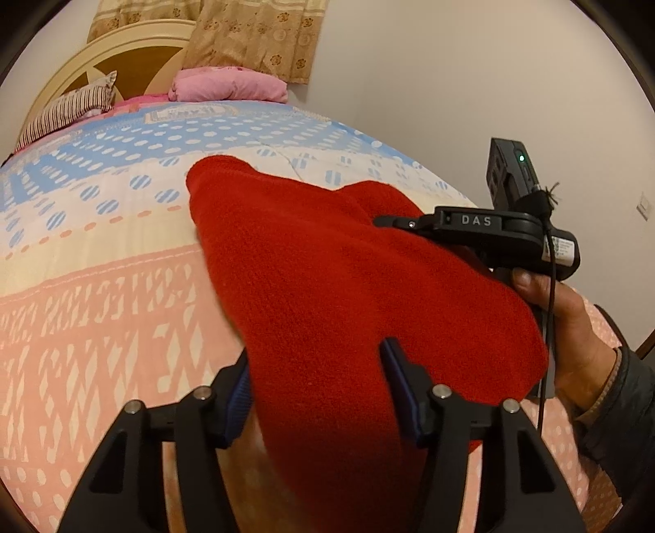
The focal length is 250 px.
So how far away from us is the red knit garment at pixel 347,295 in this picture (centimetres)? 11.9
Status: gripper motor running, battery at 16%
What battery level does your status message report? 16%
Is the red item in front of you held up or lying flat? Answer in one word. Held
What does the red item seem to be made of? Soft, fuzzy fabric
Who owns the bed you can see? I can't tell who owns the bed from this photo.
